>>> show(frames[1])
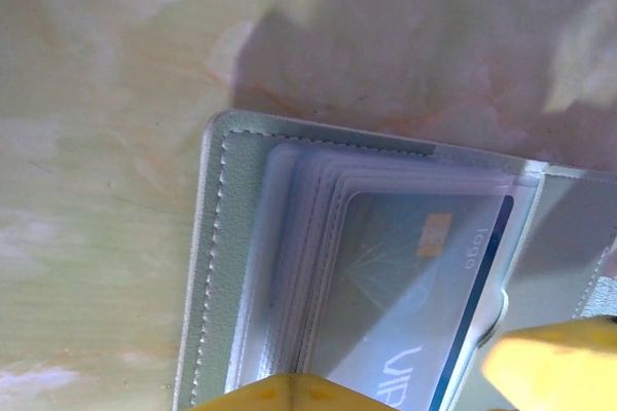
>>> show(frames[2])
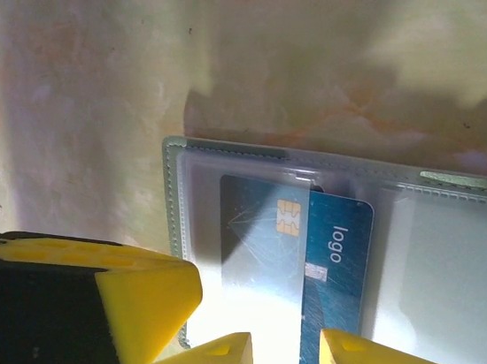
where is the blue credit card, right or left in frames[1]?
Right

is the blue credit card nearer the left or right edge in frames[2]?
Right

